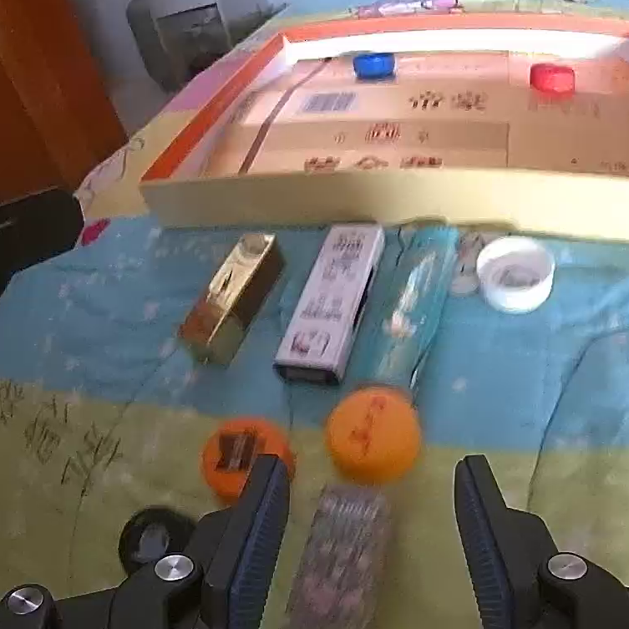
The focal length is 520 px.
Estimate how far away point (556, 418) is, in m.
0.163
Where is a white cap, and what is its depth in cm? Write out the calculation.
Location: (517, 270)
Edges: (477, 275), (553, 275)
Apparent span = 553 - 477 = 76 px
True span ~ 3.0 cm
Distance from the camera = focal length * true span / apparent span = 520 * 3.0 / 76 = 20.5 cm
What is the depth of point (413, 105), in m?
0.294
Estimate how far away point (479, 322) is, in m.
0.194
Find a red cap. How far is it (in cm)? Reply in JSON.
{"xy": [545, 77], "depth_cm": 28.6}
